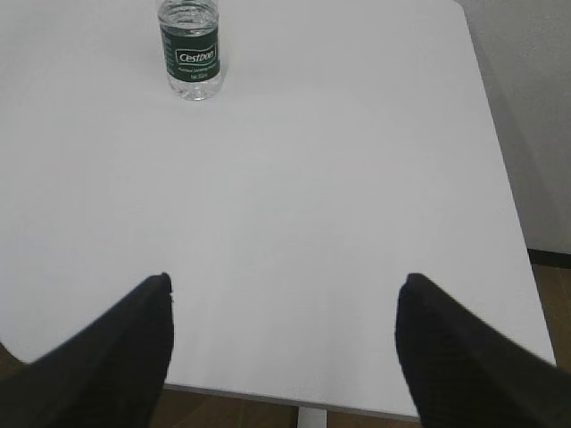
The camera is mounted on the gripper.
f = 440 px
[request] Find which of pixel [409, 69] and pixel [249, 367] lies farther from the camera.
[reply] Pixel [409, 69]
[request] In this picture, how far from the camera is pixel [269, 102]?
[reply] 51.1 cm
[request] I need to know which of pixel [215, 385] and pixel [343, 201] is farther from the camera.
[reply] Pixel [343, 201]
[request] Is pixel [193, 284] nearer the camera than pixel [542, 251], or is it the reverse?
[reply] Pixel [193, 284]
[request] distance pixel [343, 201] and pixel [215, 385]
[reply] 20.2 cm
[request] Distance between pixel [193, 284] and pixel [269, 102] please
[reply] 24.6 cm
